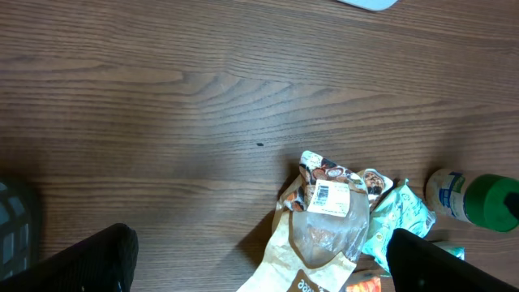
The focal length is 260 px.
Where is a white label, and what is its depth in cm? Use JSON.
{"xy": [330, 199], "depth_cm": 29.1}
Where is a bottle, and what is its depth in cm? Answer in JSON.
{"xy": [473, 197], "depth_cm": 31.2}
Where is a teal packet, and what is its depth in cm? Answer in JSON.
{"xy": [402, 212], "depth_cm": 34.8}
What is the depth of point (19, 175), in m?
0.271
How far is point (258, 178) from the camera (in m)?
0.327
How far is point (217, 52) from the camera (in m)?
0.308
